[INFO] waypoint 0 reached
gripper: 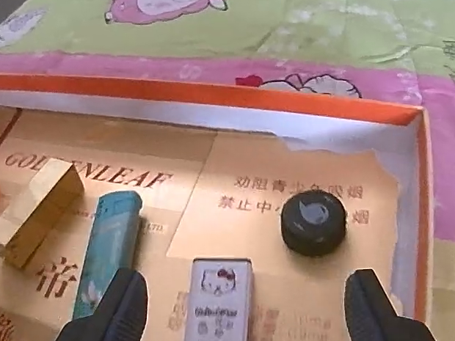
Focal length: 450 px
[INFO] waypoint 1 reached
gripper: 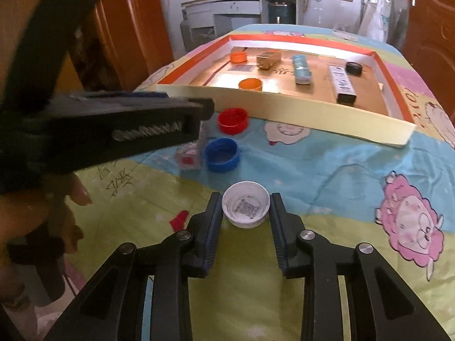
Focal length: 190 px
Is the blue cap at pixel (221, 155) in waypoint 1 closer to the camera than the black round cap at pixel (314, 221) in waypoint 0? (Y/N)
Y
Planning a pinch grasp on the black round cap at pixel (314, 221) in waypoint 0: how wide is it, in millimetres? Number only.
29
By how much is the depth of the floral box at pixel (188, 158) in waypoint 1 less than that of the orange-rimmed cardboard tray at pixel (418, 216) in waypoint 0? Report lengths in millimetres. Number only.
33
